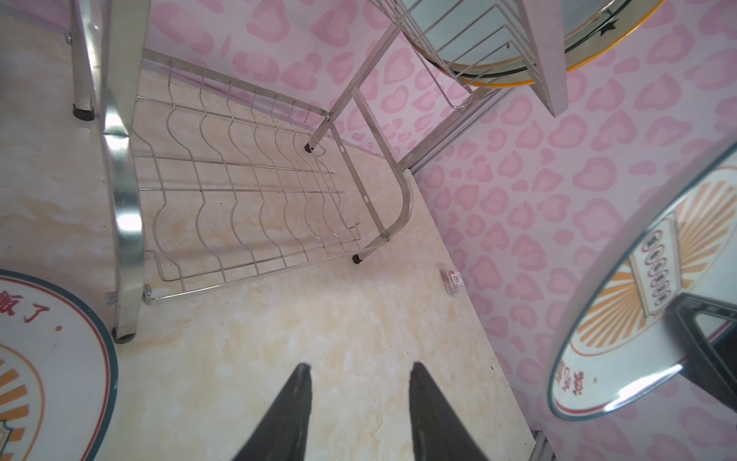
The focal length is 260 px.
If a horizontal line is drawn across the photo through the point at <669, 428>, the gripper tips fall above it.
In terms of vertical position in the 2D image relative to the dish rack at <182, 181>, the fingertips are further down.
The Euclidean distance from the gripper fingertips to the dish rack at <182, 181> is 0.325 metres.
